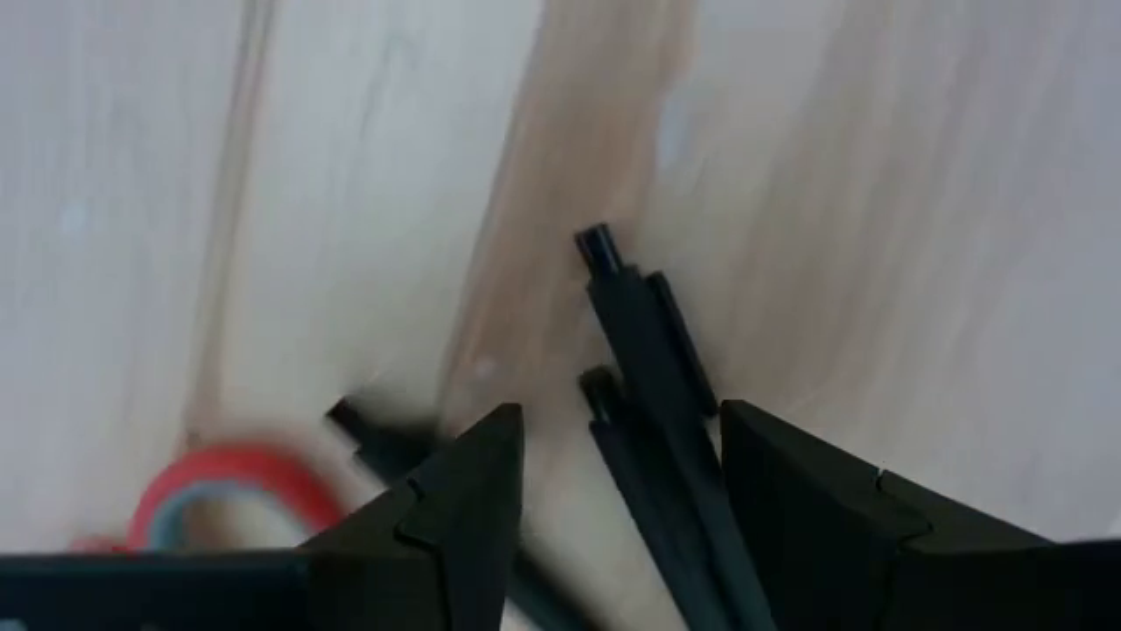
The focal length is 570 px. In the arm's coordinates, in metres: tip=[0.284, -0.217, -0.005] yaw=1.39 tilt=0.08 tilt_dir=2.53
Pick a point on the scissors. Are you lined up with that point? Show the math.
Scissors: pixel (237, 491)
Going straight down, the gripper lands at: (617, 420)
Offset right in the image ~ -0.075 m
Offset up in the image ~ -0.014 m
Image right, in the arm's axes = (cos(yaw), sin(yaw)) = (cos(1.39), sin(1.39)) = (0.180, 0.984)
Image up, in the arm's axes = (-sin(yaw), cos(yaw)) = (-0.984, 0.180)
Move = offset right * image right + offset up * image up = -0.075 * (0.180, 0.984) + (-0.014) * (-0.984, 0.180) = (0.000, -0.076) m
Goal = tip + move = (0.284, -0.217) + (0.000, -0.076) = (0.284, -0.293) m
Length of the move = sqrt(0.000**2 + (-0.076)**2) = 0.076 m
Lined up (within 0.02 m)? 0.076 >= 0.02, so no
